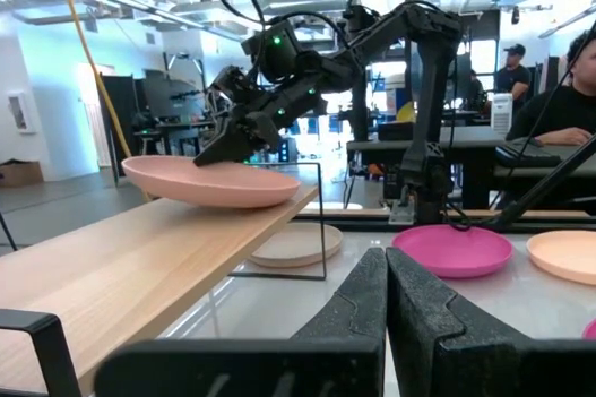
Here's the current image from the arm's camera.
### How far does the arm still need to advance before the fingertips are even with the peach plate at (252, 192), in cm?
24.1 centimetres

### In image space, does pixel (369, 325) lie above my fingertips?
no

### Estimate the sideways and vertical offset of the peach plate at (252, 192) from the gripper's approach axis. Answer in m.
0.107 metres left / 0.053 metres down

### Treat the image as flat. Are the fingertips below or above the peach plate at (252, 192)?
below

